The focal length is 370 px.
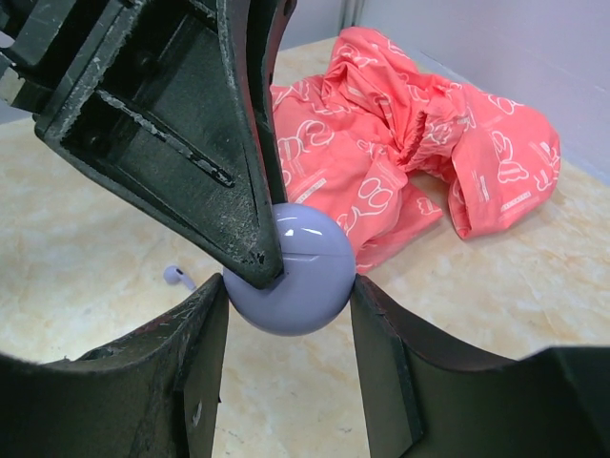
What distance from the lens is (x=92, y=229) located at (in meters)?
0.379

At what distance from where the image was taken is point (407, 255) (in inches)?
15.41

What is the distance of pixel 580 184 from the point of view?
0.486m

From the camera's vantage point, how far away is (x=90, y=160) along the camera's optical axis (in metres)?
0.119

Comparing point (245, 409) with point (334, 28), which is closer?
point (245, 409)

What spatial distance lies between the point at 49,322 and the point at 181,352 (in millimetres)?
303

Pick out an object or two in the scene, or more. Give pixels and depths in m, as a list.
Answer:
- pale purple round charging case (307, 279): 0.130 m

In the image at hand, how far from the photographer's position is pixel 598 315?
1.198 feet

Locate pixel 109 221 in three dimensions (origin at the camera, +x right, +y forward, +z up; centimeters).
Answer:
(-20.4, 38.6, 1.1)

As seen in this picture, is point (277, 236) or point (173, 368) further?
point (277, 236)

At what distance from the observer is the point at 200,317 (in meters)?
0.104

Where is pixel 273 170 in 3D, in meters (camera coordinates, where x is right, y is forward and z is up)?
(-0.013, 0.149, 0.025)

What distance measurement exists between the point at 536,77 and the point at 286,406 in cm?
53.8

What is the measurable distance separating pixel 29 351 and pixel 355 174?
321 millimetres

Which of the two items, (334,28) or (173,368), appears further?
(334,28)

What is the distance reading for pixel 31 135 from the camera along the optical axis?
1.496 ft

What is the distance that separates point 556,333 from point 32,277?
1.614 ft

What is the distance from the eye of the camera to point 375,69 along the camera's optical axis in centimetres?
40.7
